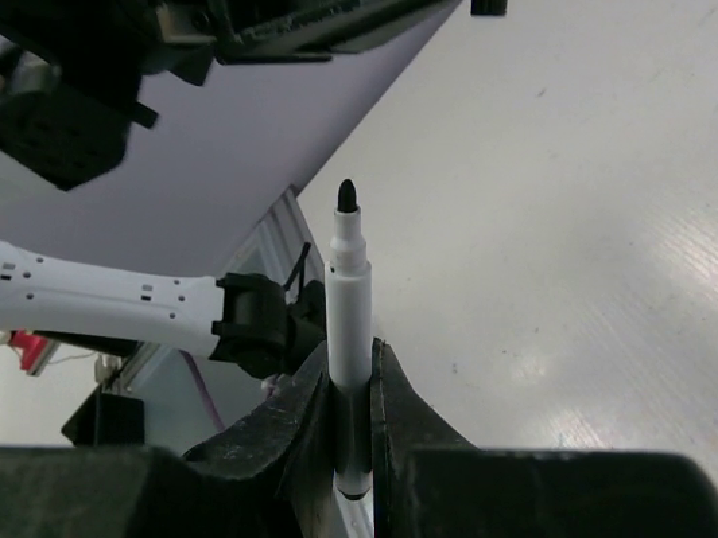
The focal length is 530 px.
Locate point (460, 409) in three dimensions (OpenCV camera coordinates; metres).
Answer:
(0.088, 0.123, 0.455)

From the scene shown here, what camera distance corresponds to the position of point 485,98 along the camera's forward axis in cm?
57.0

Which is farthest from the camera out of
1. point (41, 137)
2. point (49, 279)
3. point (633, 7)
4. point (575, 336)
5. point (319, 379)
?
point (633, 7)

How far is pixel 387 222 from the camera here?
0.61 metres

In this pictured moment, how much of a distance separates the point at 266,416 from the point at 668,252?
0.38 meters

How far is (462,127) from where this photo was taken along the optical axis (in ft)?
1.91

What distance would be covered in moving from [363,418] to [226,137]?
65.7 centimetres

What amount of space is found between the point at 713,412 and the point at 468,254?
0.25 metres

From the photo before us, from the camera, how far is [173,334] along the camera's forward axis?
0.47m

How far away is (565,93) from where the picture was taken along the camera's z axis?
49.7cm

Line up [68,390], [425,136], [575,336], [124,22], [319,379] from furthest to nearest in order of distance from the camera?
[68,390], [425,136], [575,336], [124,22], [319,379]

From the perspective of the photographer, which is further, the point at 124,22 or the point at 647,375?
the point at 647,375

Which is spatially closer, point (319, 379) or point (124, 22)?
point (319, 379)

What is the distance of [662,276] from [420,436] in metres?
0.36

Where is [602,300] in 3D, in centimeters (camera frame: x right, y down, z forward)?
(18.8, 2.4, 40.0)

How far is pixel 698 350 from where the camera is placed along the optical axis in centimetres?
34.0

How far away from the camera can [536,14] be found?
0.56 meters

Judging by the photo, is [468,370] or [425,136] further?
[425,136]

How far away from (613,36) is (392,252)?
296 millimetres

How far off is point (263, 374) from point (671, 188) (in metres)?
0.40

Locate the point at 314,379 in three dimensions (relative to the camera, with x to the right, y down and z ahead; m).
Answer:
(-0.009, 0.024, 0.113)

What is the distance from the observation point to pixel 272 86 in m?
0.69

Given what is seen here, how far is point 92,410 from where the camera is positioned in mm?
835
